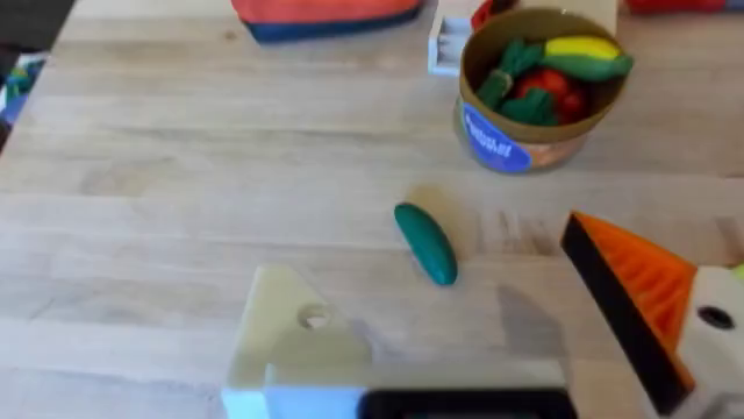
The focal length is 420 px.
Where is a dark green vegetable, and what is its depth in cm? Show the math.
Position in the image: (424, 242)
Opposite edges: (404, 202), (452, 282)
Apparent size = √((452 - 404)² + (282 - 202)²) = 93 px
Physical size ≈ 8.9 cm
Distance = focal length · physical size / apparent size = 420 · 8.9 / 93 = 40.2 cm
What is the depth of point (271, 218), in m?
0.442
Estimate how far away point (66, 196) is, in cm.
48.1
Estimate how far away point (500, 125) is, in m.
0.356
